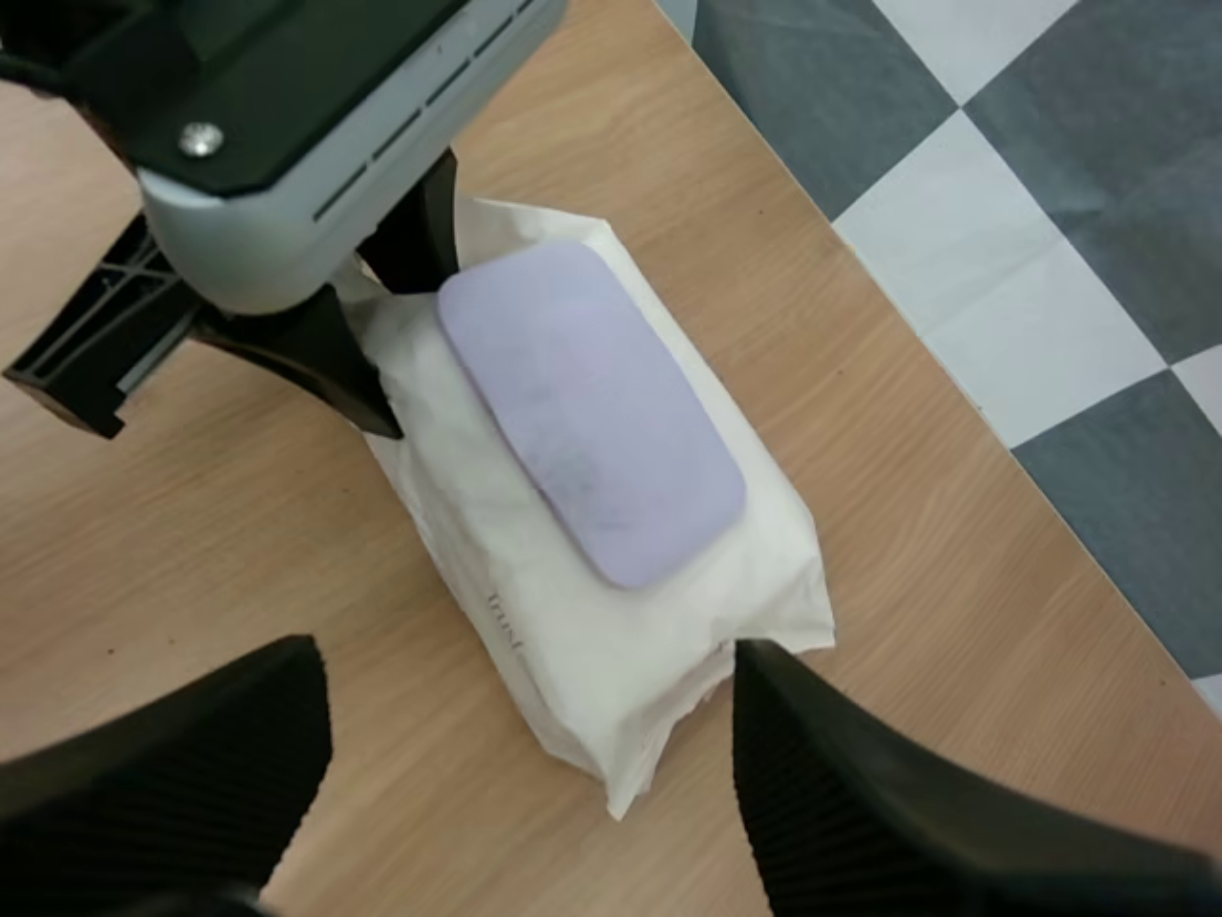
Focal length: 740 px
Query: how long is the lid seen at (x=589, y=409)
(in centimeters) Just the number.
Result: 11.1
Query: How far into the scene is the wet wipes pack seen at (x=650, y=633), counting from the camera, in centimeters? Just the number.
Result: 22.3
